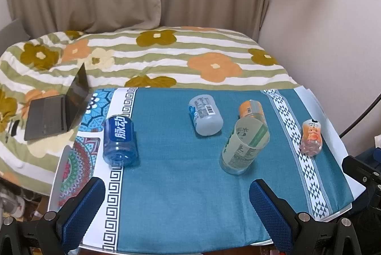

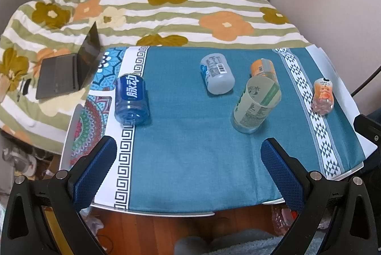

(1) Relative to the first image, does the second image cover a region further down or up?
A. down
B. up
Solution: A
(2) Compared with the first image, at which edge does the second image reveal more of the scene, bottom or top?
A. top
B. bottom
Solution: B
